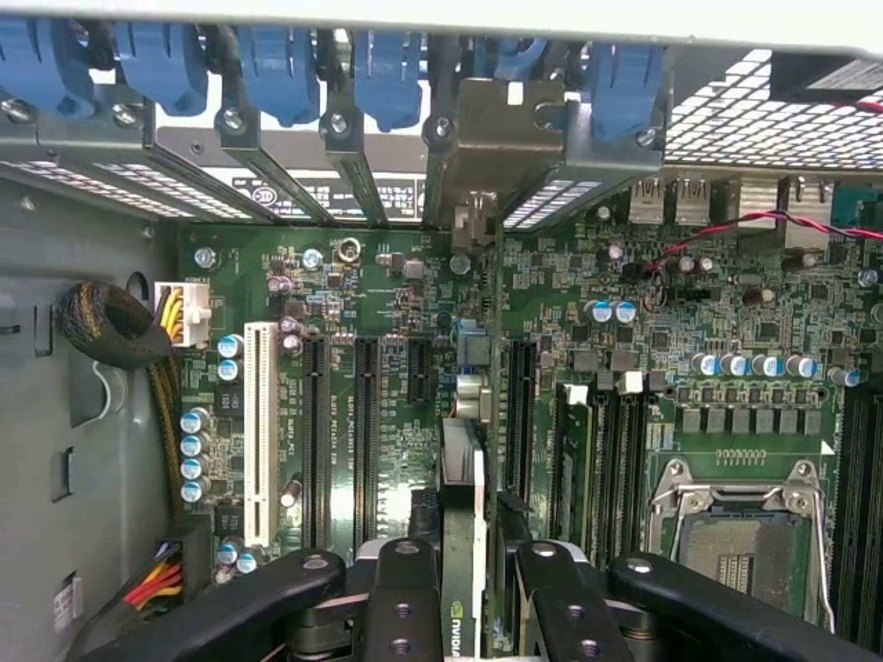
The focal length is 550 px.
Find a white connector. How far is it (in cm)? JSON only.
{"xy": [195, 311], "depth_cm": 19.6}
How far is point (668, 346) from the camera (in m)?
0.222
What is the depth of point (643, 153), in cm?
10.9
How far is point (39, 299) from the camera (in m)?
0.145
